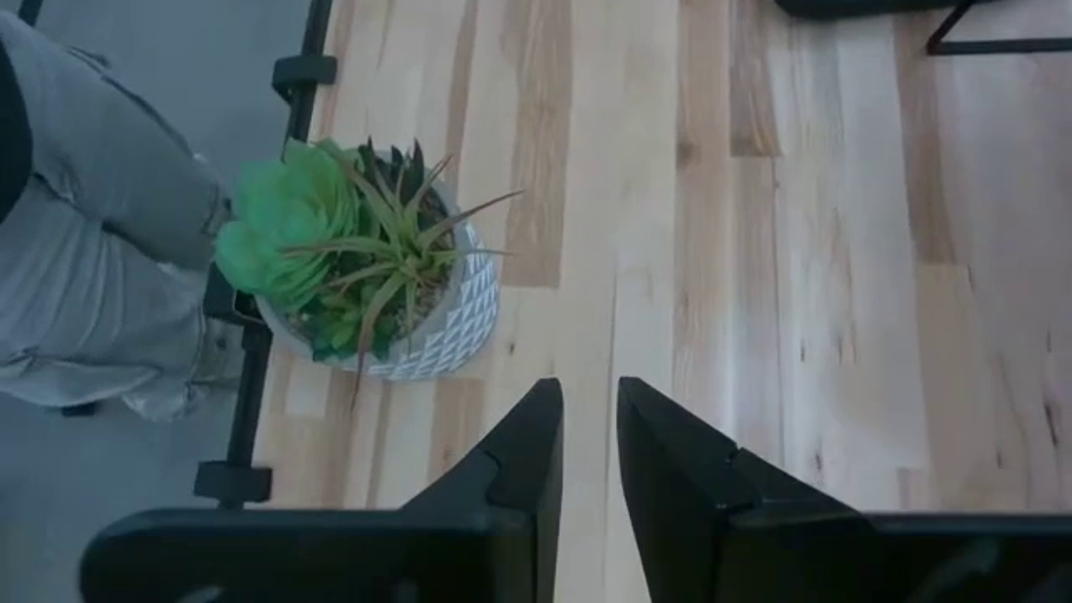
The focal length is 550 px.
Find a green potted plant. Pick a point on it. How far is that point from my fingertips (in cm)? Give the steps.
Where the fingertips would meet: at (590, 397), depth ~ 10.9 cm
Green potted plant: at (371, 203), depth ~ 28.2 cm
Ahead = object depth - fingertip depth = 28.2 - 10.9 = 17.3 cm
Right of the fingertips ~ -9.7 cm
Down from the fingertips ~ -7.1 cm
Straight-line distance = sqrt(ahead**2 + right**2 + down**2) = sqrt(17.3**2 + (-9.7)**2 + (-7.1)**2) = 21.1 cm
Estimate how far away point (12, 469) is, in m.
1.22
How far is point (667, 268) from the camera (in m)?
0.42
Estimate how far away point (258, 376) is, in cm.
43.3
